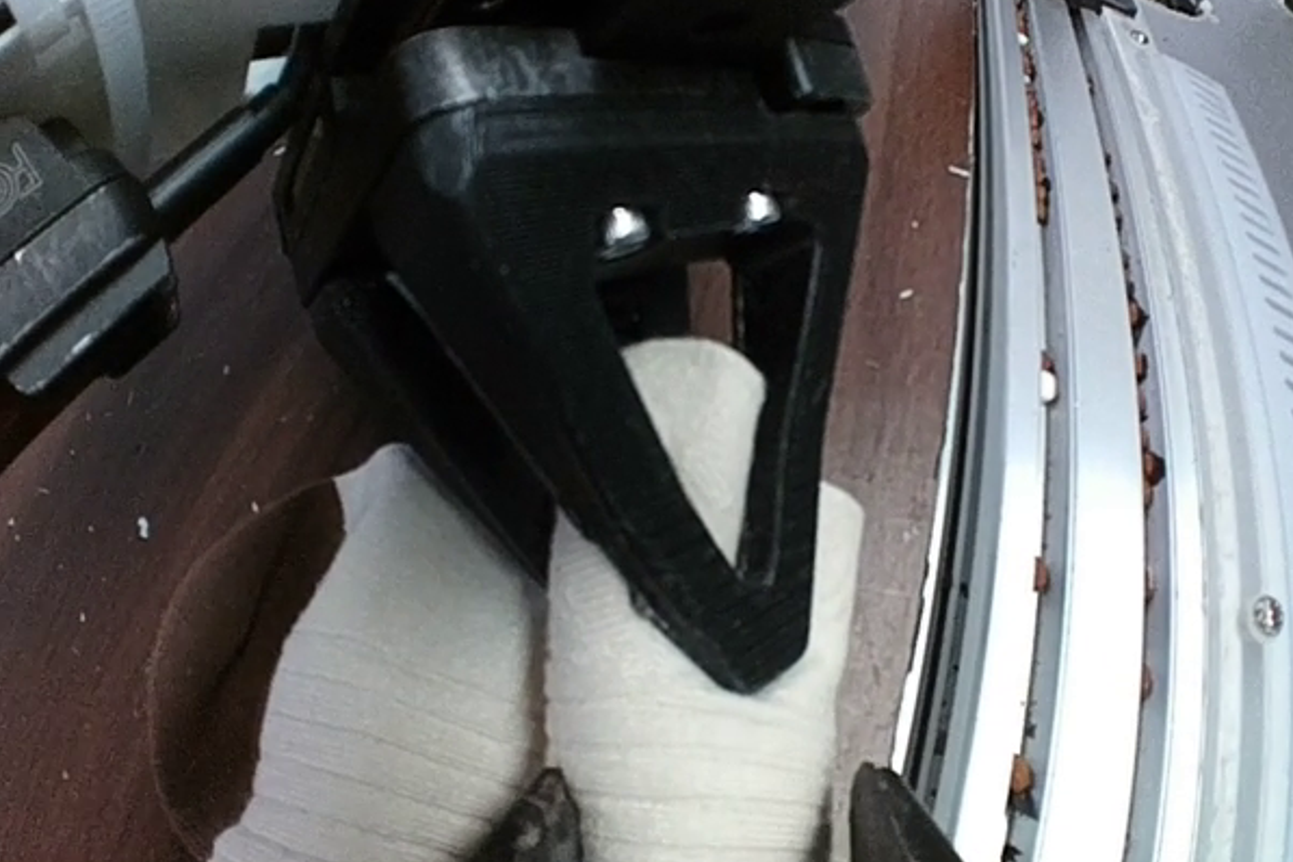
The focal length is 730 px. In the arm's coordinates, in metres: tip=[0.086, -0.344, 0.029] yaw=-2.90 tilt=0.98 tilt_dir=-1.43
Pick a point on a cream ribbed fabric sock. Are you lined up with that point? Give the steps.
Cream ribbed fabric sock: pixel (698, 778)
Going straight down, the gripper lands at: (717, 801)
Gap right in the image ≈ -0.005 m
Gap up in the image ≈ 0.002 m
Image right, in the arm's axes = (cos(yaw), sin(yaw)) = (cos(-2.90), sin(-2.90)) = (-0.971, -0.239)
Image up, in the arm's axes = (-sin(yaw), cos(yaw)) = (0.239, -0.971)
Move = gap right × image right + gap up × image up = -0.005 × (-0.971, -0.239) + 0.002 × (0.239, -0.971) = (0.005, -0.001) m
New position = tip + move = (0.086, -0.344) + (0.005, -0.001) = (0.091, -0.345) m
Length of the move = √(0.005² + (-0.001)²) = 0.005 m
Lined up (within 0.02 m)? 0.005 < 0.02, so yes
